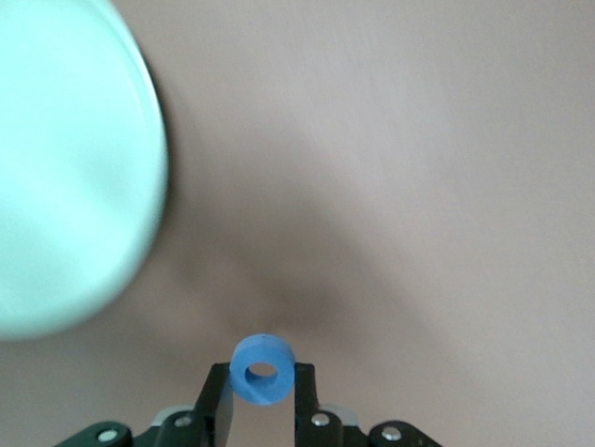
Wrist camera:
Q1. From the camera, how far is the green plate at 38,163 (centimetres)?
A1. 22.8 cm

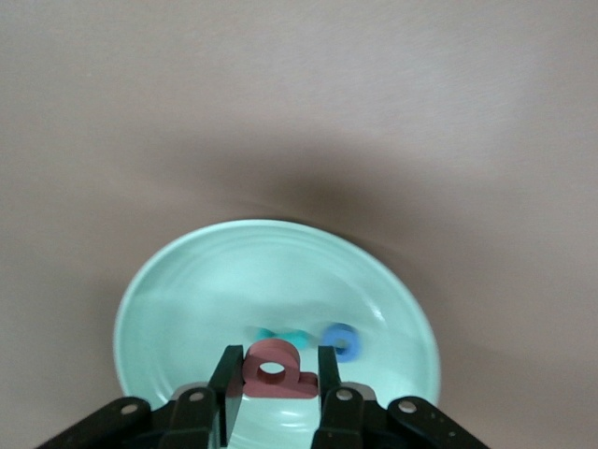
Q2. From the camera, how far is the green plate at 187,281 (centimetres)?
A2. 23.1 cm

